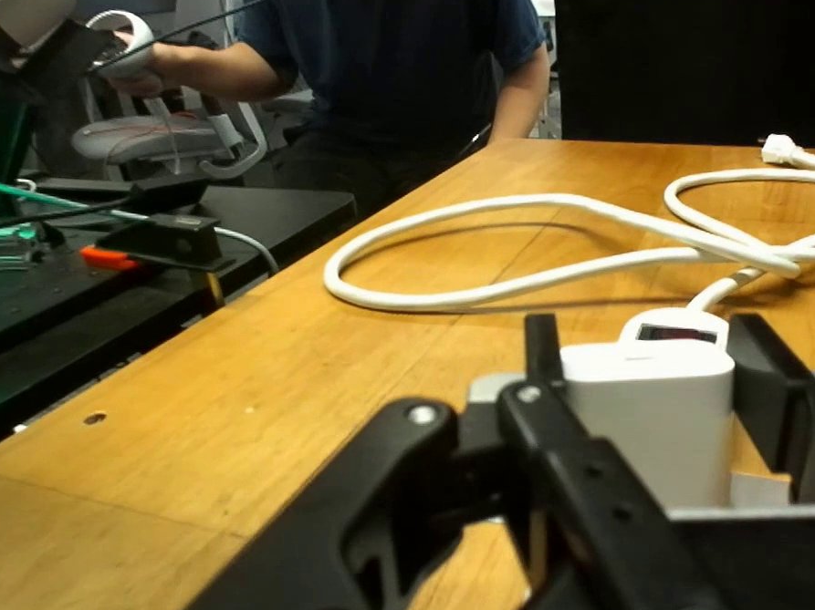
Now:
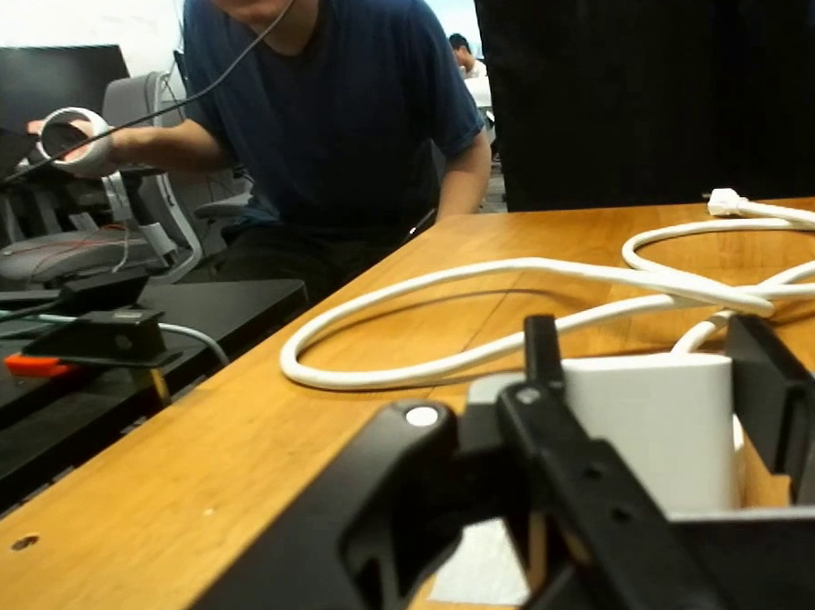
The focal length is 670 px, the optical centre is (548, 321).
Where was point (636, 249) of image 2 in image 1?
[679, 192]
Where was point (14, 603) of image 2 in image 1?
[84, 469]
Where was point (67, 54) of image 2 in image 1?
out of view
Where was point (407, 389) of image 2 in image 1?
[437, 315]
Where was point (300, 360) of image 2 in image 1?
[342, 276]
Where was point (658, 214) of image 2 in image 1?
[710, 156]
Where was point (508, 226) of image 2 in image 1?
[557, 155]
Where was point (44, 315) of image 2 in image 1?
[115, 211]
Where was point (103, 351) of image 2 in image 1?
[166, 251]
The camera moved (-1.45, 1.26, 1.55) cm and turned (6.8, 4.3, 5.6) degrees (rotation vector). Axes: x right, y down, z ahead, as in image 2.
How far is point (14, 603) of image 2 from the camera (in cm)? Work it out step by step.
Match in image 1: (84, 469)
Lens distortion: small
Corrected for the turn = (84, 469) rotated by (-6.8, -4.3, -5.6) degrees = (7, 619)
Disparity in y = 619 - 603 = 16 px
Pixels from centre = 619 - 321 = 298 px
Depth = (focal length · move down - pixels from centre · move ahead) / disparity = (670 · 1.26 - 298 · 1.55) / 16 = (844.2 - 461.9) / 16 = 382.3 / 16 = 23.9 cm
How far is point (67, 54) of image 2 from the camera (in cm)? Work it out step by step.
Match in image 1: out of view, so can't triangulate
Estimated depth ≈ 295.5 cm
